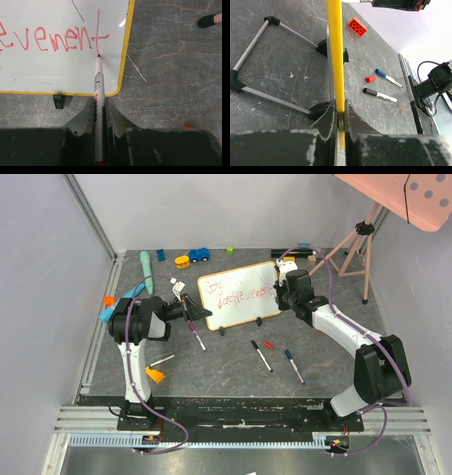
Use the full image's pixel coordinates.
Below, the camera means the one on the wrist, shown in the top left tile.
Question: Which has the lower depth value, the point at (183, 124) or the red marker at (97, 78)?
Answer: The red marker at (97, 78)

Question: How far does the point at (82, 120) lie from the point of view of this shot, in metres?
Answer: 0.087 metres

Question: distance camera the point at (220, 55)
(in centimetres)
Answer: 28.8 centimetres

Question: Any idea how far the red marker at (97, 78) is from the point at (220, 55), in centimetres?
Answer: 25.7 centimetres

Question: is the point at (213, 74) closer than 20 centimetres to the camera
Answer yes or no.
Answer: No

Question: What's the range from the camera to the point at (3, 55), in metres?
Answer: 0.187 metres

